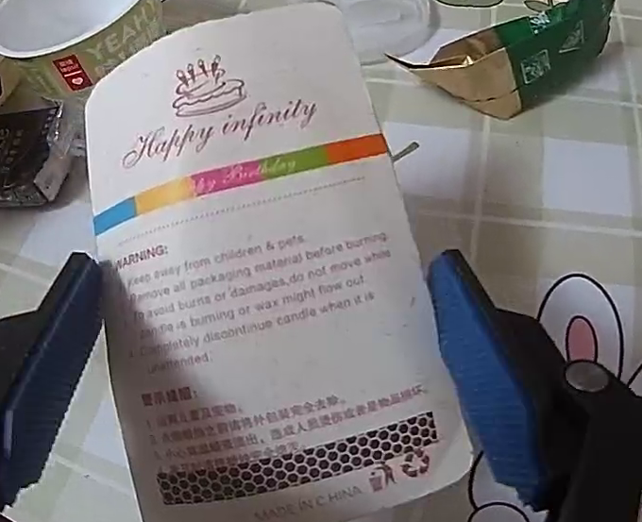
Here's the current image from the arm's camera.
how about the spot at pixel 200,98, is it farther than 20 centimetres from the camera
no
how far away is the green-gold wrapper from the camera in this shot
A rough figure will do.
about 20 centimetres
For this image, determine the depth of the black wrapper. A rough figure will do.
about 23 centimetres
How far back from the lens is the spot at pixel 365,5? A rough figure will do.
about 26 centimetres
